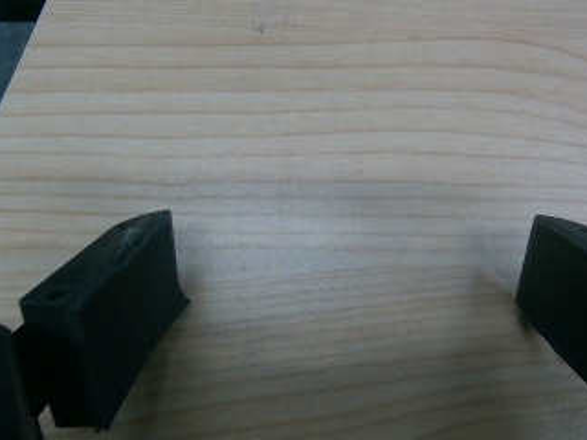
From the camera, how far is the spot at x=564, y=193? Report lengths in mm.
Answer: Roughly 109 mm.
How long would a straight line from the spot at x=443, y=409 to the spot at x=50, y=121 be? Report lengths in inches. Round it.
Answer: Around 5 in.
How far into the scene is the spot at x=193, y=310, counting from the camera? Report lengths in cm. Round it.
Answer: 10 cm or so.
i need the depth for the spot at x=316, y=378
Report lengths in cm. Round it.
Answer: About 9 cm.
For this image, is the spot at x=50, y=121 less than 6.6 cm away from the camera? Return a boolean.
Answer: false
